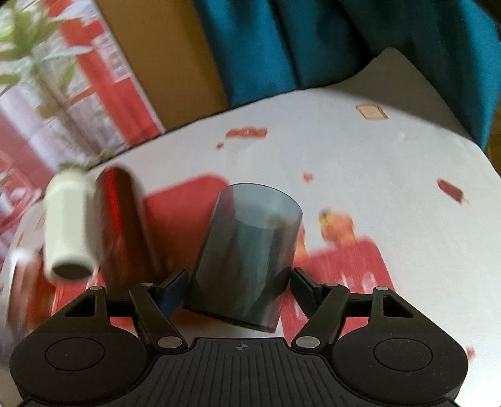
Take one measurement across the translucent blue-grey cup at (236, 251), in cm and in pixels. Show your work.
Real size ≈ 4.8 cm
Opposite edges: (203, 244), (291, 265)
Apparent size = √((291 − 203)² + (265 − 244)²) = 90 px
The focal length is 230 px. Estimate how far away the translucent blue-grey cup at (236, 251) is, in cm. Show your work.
Distance from the camera = focal length × real size ÷ apparent size = 230 × 4.8 ÷ 90 = 12.3 cm
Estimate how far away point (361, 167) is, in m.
0.205
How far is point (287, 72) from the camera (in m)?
0.308
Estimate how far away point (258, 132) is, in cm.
27.9
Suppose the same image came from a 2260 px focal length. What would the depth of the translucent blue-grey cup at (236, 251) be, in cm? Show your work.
Distance from the camera = focal length × real size ÷ apparent size = 2260 × 4.8 ÷ 90 = 120.5 cm
